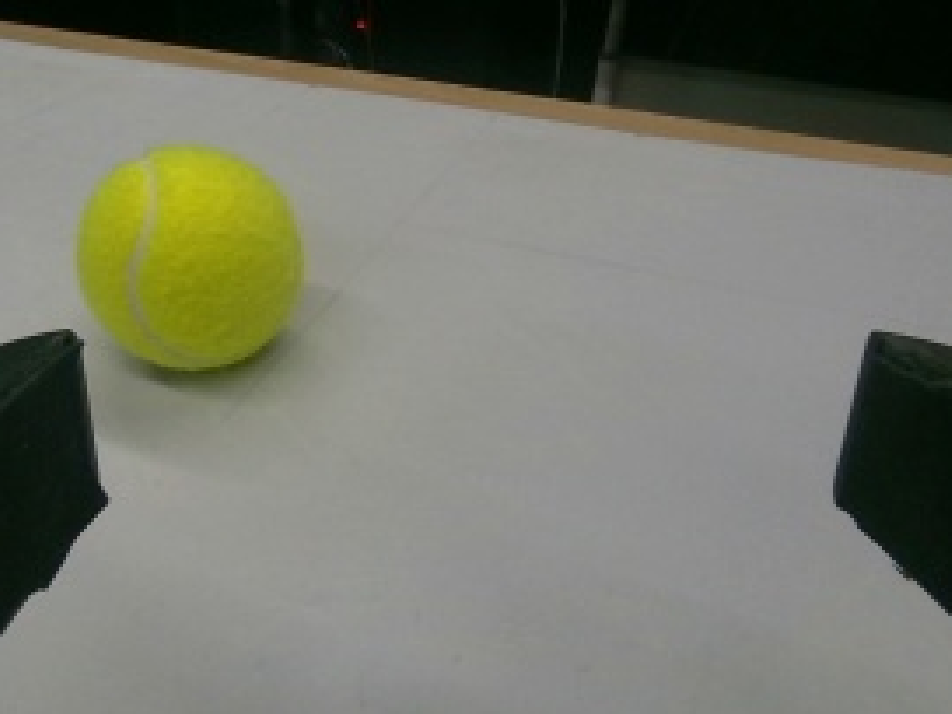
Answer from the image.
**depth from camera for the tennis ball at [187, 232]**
20.0 centimetres

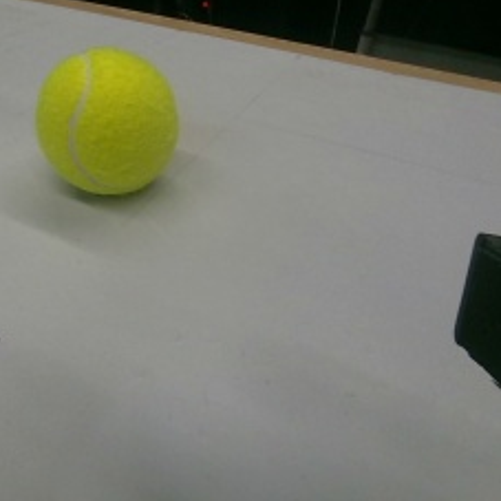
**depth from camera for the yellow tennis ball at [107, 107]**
19.5 centimetres

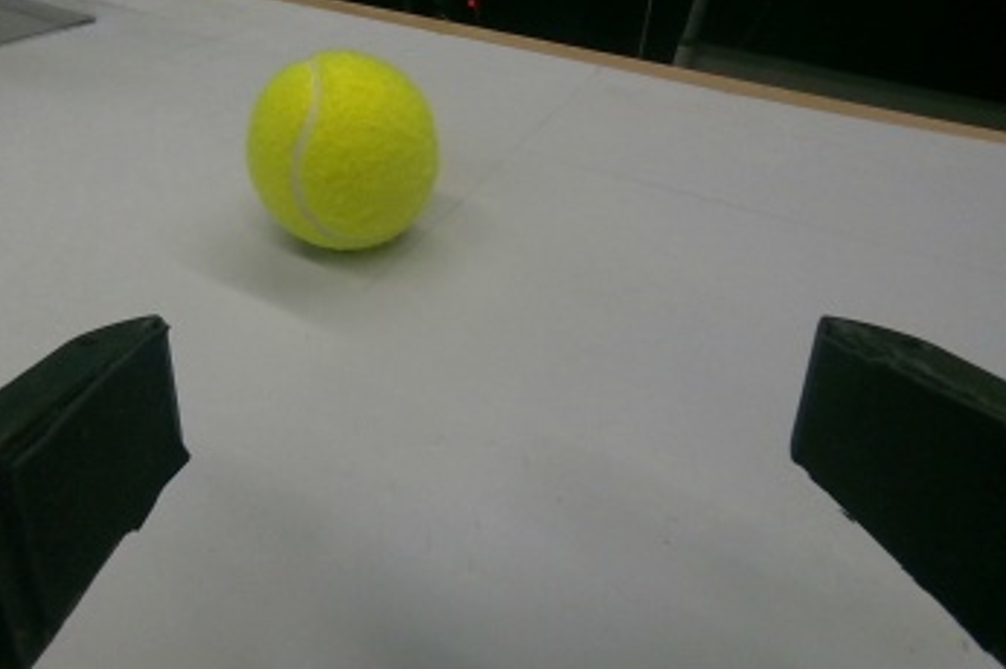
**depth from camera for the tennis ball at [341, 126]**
19.0 centimetres

